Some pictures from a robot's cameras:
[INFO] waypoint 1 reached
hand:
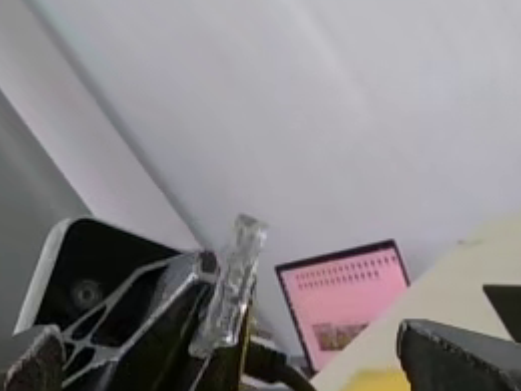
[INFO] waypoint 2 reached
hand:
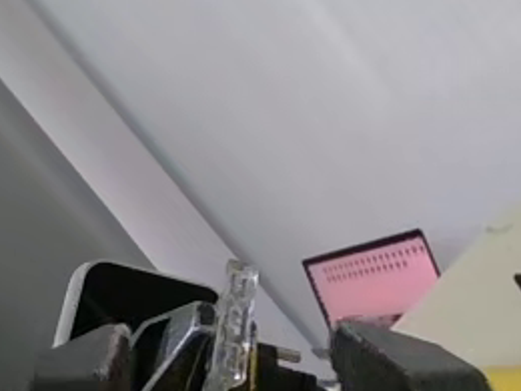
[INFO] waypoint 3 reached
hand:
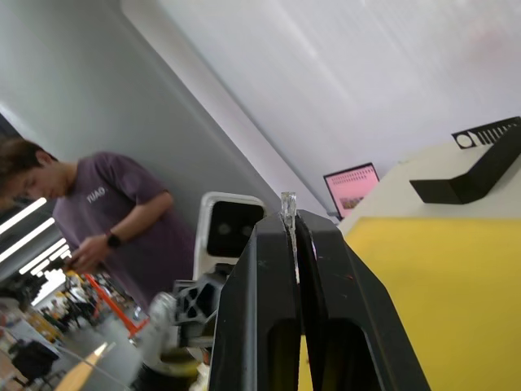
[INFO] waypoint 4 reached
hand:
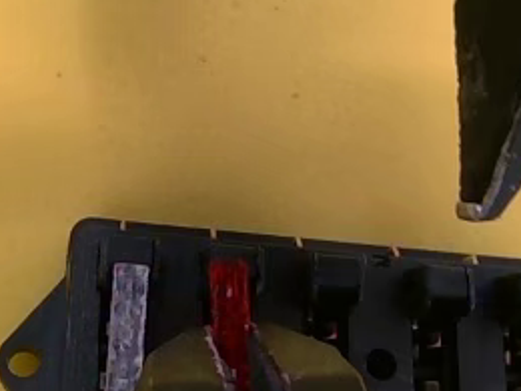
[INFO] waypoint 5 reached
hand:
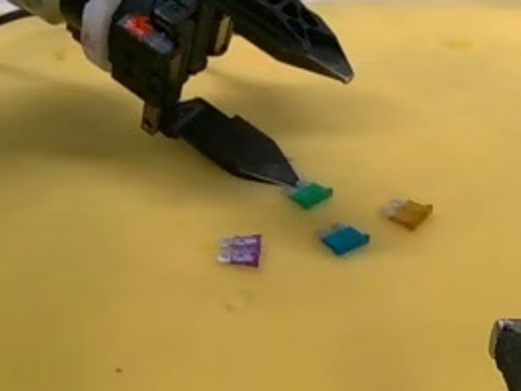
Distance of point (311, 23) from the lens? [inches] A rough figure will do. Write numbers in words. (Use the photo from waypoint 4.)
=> Six inches
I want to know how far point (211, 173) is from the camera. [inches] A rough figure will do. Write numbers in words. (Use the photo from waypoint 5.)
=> Sixteen inches
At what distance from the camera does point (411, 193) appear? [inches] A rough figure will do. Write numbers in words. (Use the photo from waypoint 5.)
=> Sixteen inches
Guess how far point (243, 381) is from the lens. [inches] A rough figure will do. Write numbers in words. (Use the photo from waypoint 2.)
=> Four inches
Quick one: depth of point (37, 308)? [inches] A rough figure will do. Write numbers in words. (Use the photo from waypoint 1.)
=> Seven inches
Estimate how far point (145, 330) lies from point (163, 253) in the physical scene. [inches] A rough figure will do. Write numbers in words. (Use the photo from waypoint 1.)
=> Three inches
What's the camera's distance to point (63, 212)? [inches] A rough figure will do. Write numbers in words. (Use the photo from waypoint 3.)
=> Forty-seven inches
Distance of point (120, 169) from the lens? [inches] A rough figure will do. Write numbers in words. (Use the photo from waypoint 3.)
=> Forty-seven inches
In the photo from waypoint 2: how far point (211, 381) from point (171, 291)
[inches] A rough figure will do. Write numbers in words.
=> Four inches
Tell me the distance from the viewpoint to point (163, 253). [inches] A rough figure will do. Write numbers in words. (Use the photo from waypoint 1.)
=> Eight inches
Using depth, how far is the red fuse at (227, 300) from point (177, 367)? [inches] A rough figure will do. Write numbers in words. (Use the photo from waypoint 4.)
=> One inch
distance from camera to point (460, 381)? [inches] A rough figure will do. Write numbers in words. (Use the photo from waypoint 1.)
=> Four inches
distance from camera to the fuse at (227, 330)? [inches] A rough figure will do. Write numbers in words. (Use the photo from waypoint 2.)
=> Four inches
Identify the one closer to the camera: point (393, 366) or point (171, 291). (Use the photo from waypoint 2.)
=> Point (393, 366)
